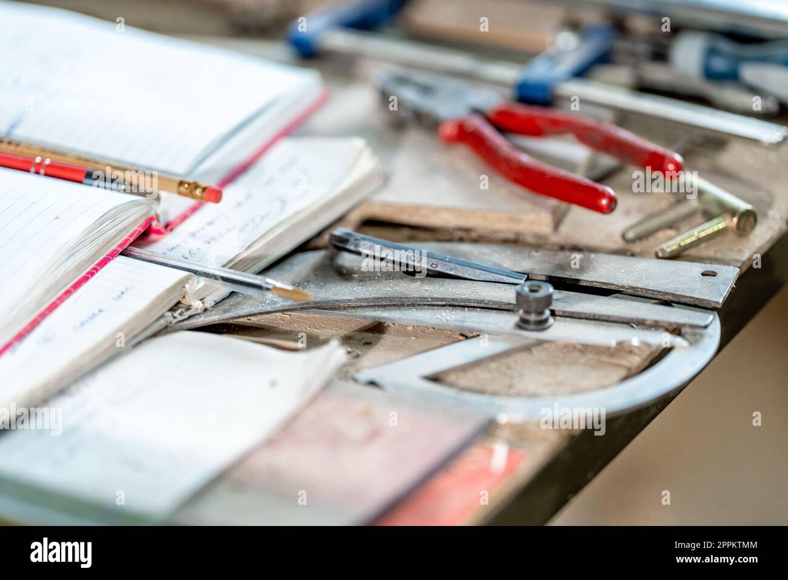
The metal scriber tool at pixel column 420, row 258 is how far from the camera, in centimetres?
Roughly 66.9 cm from the viewpoint.
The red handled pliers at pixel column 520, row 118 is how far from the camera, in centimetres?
Roughly 78.7 cm from the viewpoint.
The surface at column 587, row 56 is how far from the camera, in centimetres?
Roughly 87.4 cm from the viewpoint.
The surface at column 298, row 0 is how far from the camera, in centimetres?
Roughly 103.9 cm from the viewpoint.
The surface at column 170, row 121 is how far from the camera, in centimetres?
Roughly 76.2 cm from the viewpoint.
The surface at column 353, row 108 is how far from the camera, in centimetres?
Roughly 87.1 cm from the viewpoint.
